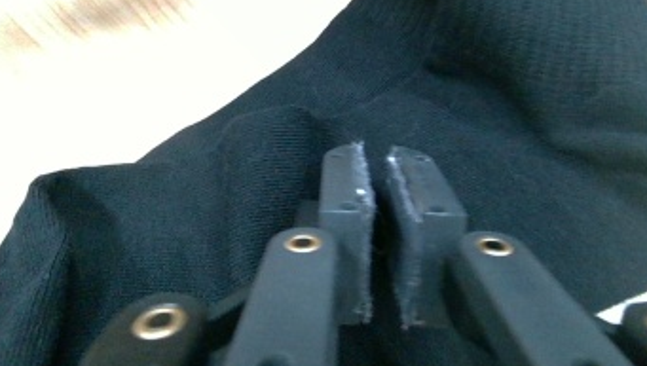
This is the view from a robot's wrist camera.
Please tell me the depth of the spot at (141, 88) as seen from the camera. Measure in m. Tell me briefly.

I'd say 0.144 metres.

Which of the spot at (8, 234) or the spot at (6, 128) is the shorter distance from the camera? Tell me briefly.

The nearer one is the spot at (8, 234).

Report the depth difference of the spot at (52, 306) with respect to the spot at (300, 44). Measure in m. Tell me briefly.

-0.065 metres, approximately.

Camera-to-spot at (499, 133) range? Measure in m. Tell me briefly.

It's 0.116 metres away.

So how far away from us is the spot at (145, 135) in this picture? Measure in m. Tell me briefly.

Around 0.134 metres.

